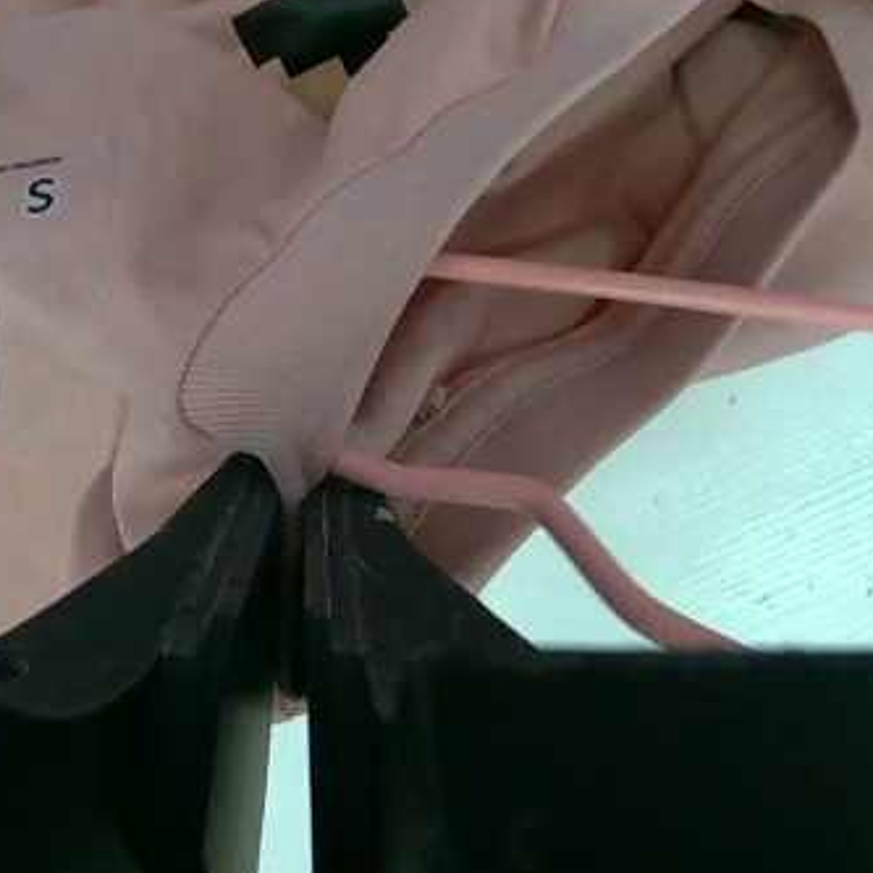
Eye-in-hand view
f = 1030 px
Query: What is the distance that the fingertips are from the shirt at pixel 554,6? A rough figure will do. Reply in plain English.
Result: It measures 10 cm.
